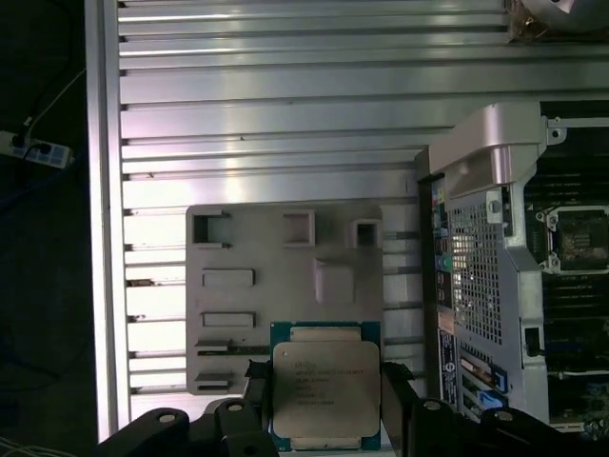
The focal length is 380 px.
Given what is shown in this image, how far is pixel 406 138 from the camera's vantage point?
16.99 inches

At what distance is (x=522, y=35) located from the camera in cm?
43.2

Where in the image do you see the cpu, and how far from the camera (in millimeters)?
[325,382], 149 millimeters

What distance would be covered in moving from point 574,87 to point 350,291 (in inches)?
15.46

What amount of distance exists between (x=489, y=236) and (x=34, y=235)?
4.507 ft

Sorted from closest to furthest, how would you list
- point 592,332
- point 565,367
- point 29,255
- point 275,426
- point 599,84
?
point 275,426 < point 565,367 < point 592,332 < point 599,84 < point 29,255

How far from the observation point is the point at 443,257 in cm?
38.9

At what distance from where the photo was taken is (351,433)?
0.489 feet

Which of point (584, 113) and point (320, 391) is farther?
point (584, 113)

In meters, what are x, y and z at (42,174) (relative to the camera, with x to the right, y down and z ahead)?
(-0.849, -0.193, 1.215)

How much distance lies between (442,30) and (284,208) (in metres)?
0.279

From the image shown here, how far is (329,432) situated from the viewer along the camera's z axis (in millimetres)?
149

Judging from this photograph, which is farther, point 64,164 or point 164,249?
point 64,164

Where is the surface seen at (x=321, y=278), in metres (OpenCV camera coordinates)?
(0.013, 0.033, 0.280)

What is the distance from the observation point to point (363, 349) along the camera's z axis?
0.497ft

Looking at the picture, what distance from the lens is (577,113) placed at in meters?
0.263

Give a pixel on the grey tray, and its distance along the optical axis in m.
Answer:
(286, 287), 0.417 m

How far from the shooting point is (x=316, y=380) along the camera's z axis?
0.149 m

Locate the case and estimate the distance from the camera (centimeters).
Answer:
(476,239), 31.8 centimeters

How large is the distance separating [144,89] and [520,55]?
439 millimetres
